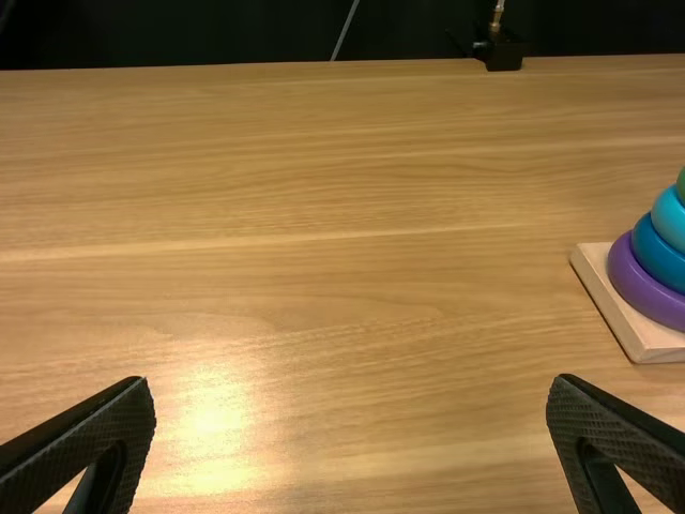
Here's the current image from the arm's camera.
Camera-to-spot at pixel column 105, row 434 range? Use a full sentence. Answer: Looking through the camera, the spot at pixel column 105, row 434 is about 6.6 cm away.
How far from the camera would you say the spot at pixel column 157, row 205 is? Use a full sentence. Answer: The spot at pixel column 157, row 205 is at a depth of 33.7 cm.
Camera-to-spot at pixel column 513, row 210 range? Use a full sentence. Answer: The spot at pixel column 513, row 210 has a depth from the camera of 33.7 cm.
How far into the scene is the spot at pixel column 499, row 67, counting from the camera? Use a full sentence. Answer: The range from the camera to the spot at pixel column 499, row 67 is 54.5 cm.
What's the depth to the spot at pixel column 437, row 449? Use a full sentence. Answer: The camera is separated from the spot at pixel column 437, row 449 by 20.2 cm.
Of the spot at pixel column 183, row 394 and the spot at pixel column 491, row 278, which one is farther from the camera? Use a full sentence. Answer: For the spot at pixel column 491, row 278 versus the spot at pixel column 183, row 394, the deeper object is the spot at pixel column 491, row 278.
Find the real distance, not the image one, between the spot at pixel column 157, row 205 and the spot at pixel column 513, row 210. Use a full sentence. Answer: The Euclidean distance from the spot at pixel column 157, row 205 to the spot at pixel column 513, row 210 measures 28.7 cm.
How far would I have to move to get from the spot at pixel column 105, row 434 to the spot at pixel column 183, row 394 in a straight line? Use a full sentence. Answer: The distance of the spot at pixel column 105, row 434 from the spot at pixel column 183, row 394 is about 16.8 cm.
